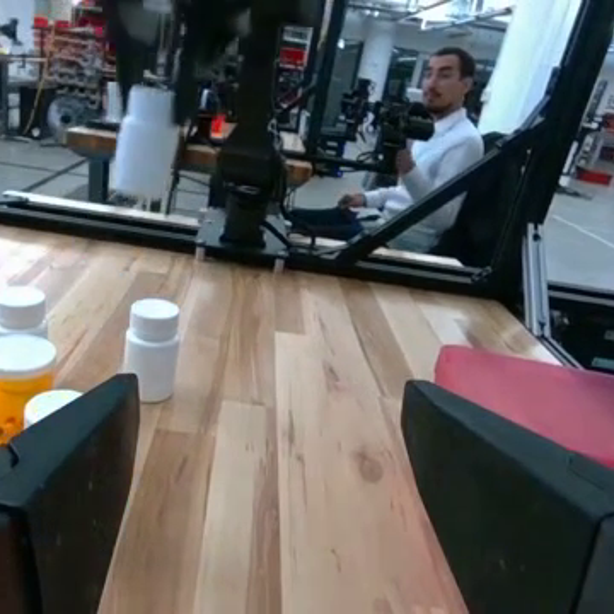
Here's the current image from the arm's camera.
the wide white cap at pixel [17, 357] sideways correction ... Left by 13.7 cm
the wide white cap at pixel [17, 357] offset from the gripper tips along pointing direction ... 20.5 cm
